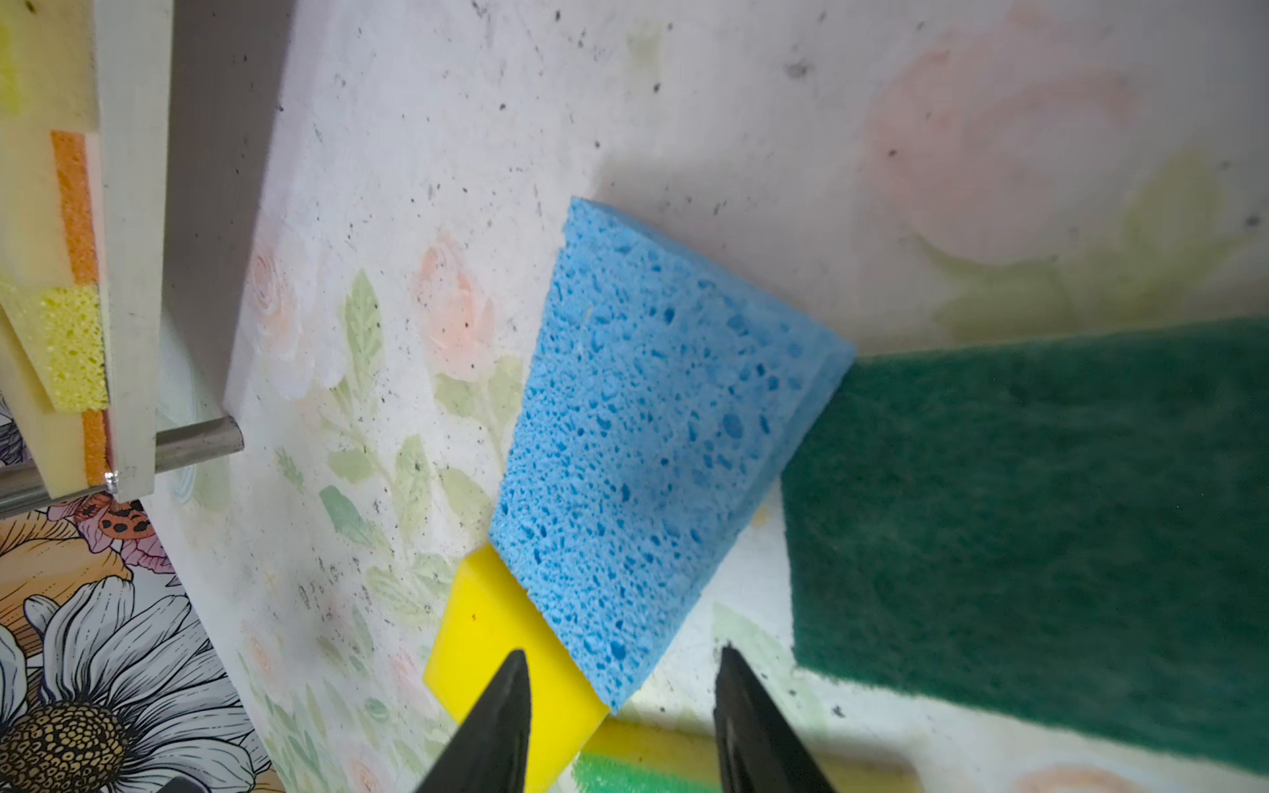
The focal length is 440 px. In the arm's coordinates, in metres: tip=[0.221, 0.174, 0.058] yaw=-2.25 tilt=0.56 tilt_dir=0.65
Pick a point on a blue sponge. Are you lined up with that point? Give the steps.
Blue sponge: at (685, 378)
Where the gripper would land: (671, 600)
Gap right in the picture ≈ -0.002 m
Gap up in the picture ≈ 0.054 m
Picture right, in the arm's axes = (cos(yaw), sin(yaw)) = (cos(-2.25), sin(-2.25)) = (-0.628, -0.778)
Picture up, in the arm's axes = (-sin(yaw), cos(yaw)) = (0.778, -0.628)
Move = gap right × picture right + gap up × picture up = -0.002 × (-0.628, -0.778) + 0.054 × (0.778, -0.628) = (0.043, -0.032) m
New position = tip + move = (0.221, 0.174) + (0.043, -0.032) = (0.264, 0.142) m
Length of the move = √(0.043² + (-0.032)²) = 0.054 m
Lined up (within 0.02 m)? 0.054 ≥ 0.02, so no
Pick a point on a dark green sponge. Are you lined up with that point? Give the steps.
Dark green sponge: at (1028, 493)
Where the gripper would land: (671, 600)
Gap right in the picture ≈ 0.062 m
Gap up in the picture ≈ 0.041 m
Picture right, in the arm's axes = (cos(yaw), sin(yaw)) = (cos(-2.25), sin(-2.25)) = (-0.628, -0.778)
Picture up, in the arm's axes = (-sin(yaw), cos(yaw)) = (0.778, -0.628)
Move = gap right × picture right + gap up × picture up = 0.062 × (-0.628, -0.778) + 0.041 × (0.778, -0.628) = (-0.007, -0.074) m
New position = tip + move = (0.221, 0.174) + (-0.007, -0.074) = (0.214, 0.100) m
Length of the move = √((-0.007)² + (-0.074)²) = 0.074 m
Lined up (within 0.02 m)? 0.074 ≥ 0.02, so no
